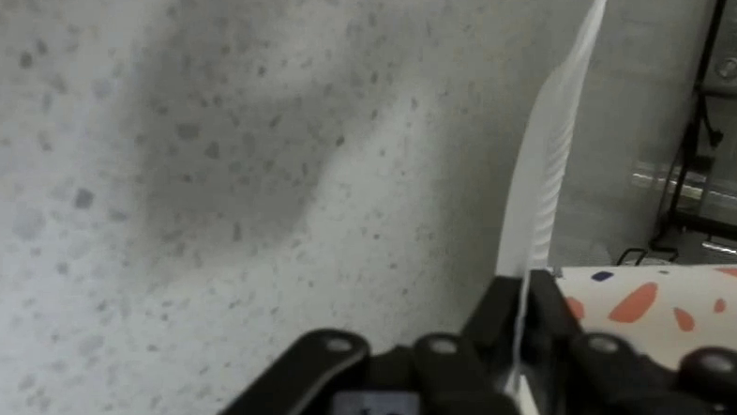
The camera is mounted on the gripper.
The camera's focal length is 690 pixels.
The real-world distance between pixel (722, 89) and pixel (194, 246) is approximately 118.3 centimeters.
The real-world distance between pixel (127, 76) and pixel (104, 130) is approximately 0.9 centimeters.
The real-world distance between pixel (106, 64) and pixel (301, 38) is approximately 5.0 centimeters.
